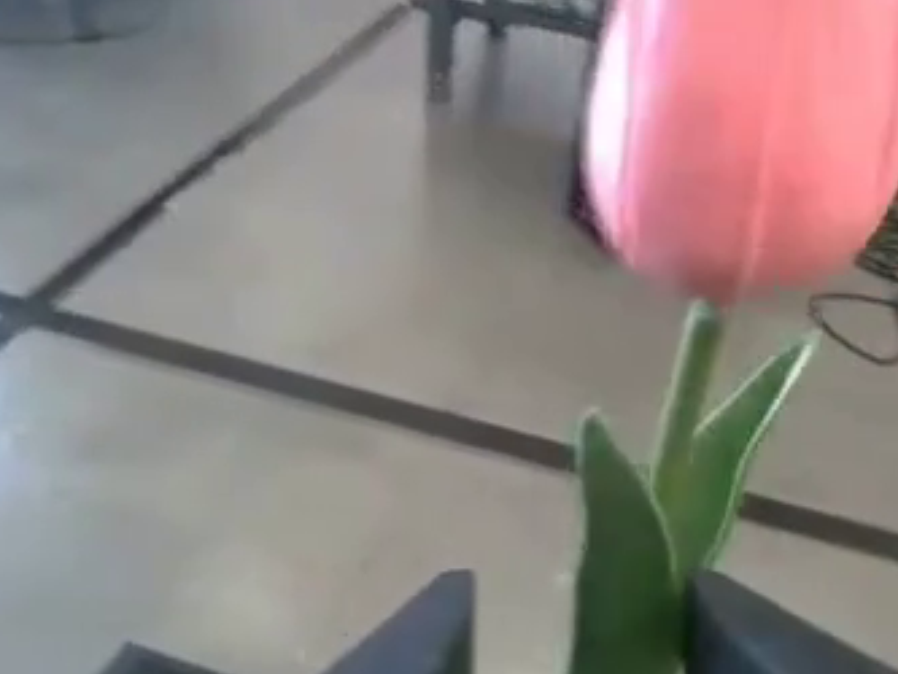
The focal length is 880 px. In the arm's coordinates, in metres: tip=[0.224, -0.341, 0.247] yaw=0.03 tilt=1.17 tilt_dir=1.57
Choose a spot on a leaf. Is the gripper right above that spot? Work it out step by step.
Leaf: at (624, 653)
Going straight down, the gripper lands at: (600, 614)
Offset right in the image ≈ 0.003 m
Offset up in the image ≈ -0.004 m
Image right, in the arm's axes = (cos(yaw), sin(yaw)) = (cos(0.03), sin(0.03)) = (1.000, 0.030)
Image up, in the arm's axes = (-sin(yaw), cos(yaw)) = (-0.030, 1.000)
Move = offset right × image right + offset up × image up = 0.003 × (1.000, 0.030) + (-0.004) × (-0.030, 1.000) = (0.003, -0.004) m
New position = tip + move = (0.224, -0.341) + (0.003, -0.004) = (0.227, -0.345) m
Distance to move = √(0.003² + (-0.004)²) = 0.005 m
Lined up (within 0.02 m)? 0.005 < 0.02, so yes
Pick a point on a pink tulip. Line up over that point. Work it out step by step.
Pink tulip: at (764, 82)
Going straight down, the gripper lands at: (600, 614)
Offset right in the image ≈ 0.010 m
Offset up in the image ≈ 0.023 m
Image right, in the arm's axes = (cos(yaw), sin(yaw)) = (cos(0.03), sin(0.03)) = (1.000, 0.030)
Image up, in the arm's axes = (-sin(yaw), cos(yaw)) = (-0.030, 1.000)
Move = offset right × image right + offset up × image up = 0.010 × (1.000, 0.030) + 0.023 × (-0.030, 1.000) = (0.009, 0.023) m
New position = tip + move = (0.224, -0.341) + (0.009, 0.023) = (0.233, -0.318) m
Distance to move = √(0.009² + 0.023²) = 0.025 m
Lined up already (within 0.02 m)? 0.025 ≥ 0.02, so no
